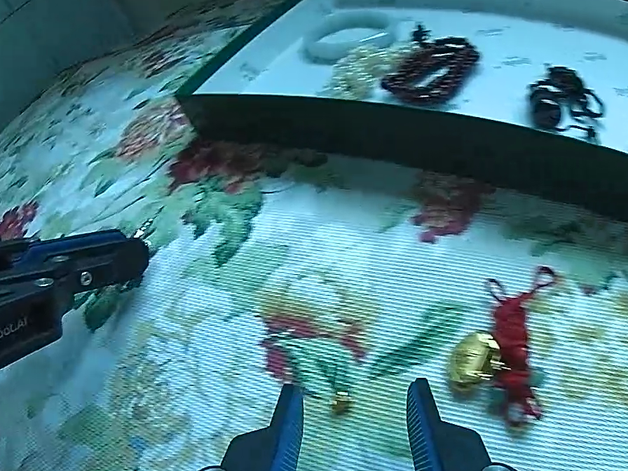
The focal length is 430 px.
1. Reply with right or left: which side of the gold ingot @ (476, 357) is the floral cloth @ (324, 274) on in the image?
left
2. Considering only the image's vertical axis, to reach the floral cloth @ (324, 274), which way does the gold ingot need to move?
up
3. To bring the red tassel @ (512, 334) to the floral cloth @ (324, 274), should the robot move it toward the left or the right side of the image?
left
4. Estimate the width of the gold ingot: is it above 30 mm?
No.
